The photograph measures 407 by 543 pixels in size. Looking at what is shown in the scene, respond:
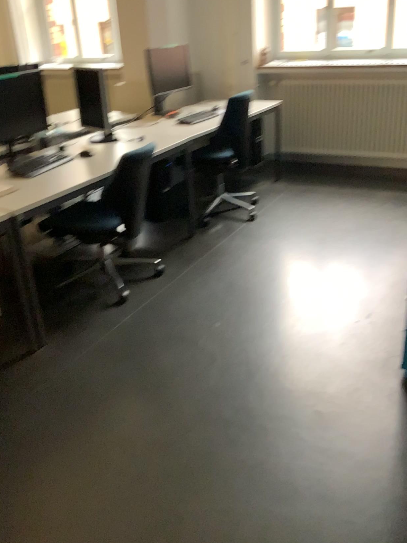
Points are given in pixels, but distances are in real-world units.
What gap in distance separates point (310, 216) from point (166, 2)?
2298 millimetres

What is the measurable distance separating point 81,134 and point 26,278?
1.22 meters

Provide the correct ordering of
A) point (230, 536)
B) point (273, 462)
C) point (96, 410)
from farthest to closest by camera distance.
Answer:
1. point (96, 410)
2. point (273, 462)
3. point (230, 536)

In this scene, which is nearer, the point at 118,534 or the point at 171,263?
the point at 118,534

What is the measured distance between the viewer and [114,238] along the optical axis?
3.11 meters

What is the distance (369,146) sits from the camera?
16.1 feet

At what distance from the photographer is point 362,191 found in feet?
14.6

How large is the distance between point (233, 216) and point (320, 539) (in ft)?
9.08

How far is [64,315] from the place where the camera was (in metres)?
2.94

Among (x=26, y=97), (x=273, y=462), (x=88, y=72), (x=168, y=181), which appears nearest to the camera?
(x=273, y=462)

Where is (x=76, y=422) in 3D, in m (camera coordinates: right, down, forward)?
(-0.51, 0.61, 2.16)

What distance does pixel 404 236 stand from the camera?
3.58 m

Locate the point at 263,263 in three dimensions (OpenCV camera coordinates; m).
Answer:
(0.38, -0.05, 3.36)

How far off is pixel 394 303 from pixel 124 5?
3.44m

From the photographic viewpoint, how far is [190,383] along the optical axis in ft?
7.67

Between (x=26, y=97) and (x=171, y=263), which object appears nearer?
(x=26, y=97)

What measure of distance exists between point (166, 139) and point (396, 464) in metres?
2.30

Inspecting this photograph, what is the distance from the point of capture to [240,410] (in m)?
2.16

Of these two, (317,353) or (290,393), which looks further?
(317,353)

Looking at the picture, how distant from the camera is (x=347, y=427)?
80.4 inches

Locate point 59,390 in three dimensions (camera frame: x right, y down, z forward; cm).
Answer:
(-63, 52, 234)

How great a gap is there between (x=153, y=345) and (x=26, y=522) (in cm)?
103

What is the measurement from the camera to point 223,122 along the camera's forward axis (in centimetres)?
398
